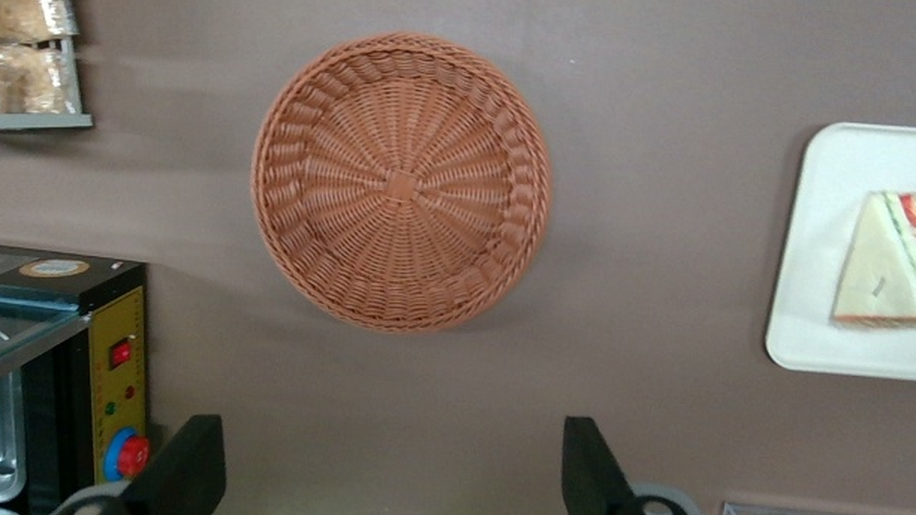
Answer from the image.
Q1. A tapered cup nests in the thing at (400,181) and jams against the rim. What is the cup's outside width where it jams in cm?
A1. about 27.7 centimeters

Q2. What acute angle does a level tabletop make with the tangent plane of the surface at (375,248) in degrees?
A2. about 1 degree

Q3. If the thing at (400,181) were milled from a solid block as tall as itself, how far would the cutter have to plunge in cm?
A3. about 4.6 centimeters

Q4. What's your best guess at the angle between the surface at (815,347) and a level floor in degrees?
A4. about 1 degree

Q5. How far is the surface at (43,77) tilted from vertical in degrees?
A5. about 78 degrees

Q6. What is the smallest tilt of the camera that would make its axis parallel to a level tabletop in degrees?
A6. about 75 degrees

